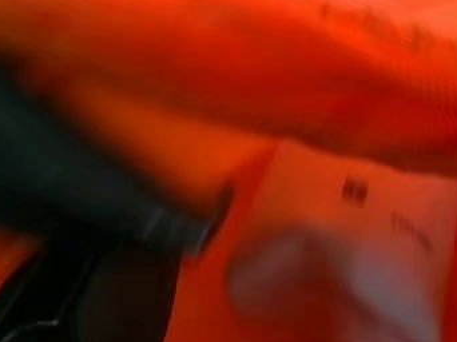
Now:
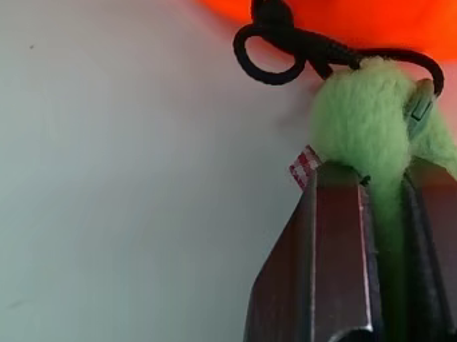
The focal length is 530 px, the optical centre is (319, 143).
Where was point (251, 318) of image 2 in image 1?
on the gripper
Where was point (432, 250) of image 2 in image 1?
on the gripper
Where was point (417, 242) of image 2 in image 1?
on the gripper
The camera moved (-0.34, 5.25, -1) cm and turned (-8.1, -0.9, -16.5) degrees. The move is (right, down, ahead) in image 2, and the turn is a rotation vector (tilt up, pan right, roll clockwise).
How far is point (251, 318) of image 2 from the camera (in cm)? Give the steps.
Match in image 1: it moves with the camera, so can't triangulate
Depth ~ 6.3 cm
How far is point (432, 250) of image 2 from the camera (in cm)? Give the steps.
Match in image 1: it moves with the camera, so can't triangulate
Depth ~ 6.5 cm
